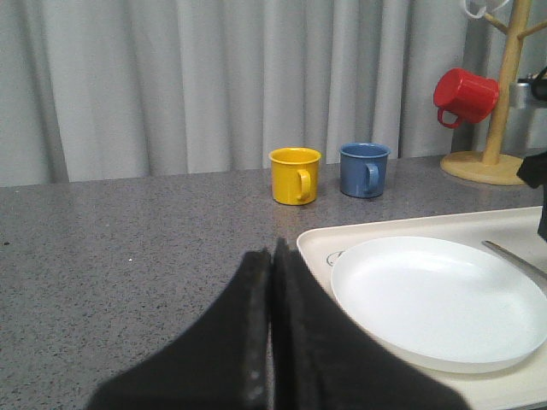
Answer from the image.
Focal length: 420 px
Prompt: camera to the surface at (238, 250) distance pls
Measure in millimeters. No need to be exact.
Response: 501 millimetres.

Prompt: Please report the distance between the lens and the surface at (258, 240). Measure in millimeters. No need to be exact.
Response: 524 millimetres.

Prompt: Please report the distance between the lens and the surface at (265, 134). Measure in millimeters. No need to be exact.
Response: 764 millimetres.

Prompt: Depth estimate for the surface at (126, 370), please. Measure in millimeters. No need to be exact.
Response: 311 millimetres.

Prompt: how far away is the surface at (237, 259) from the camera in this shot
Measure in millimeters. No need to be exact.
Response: 482 millimetres.

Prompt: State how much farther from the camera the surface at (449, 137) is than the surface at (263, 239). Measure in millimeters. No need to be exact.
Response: 318 millimetres.

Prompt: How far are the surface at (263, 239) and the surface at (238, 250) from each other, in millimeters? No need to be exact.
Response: 40 millimetres.

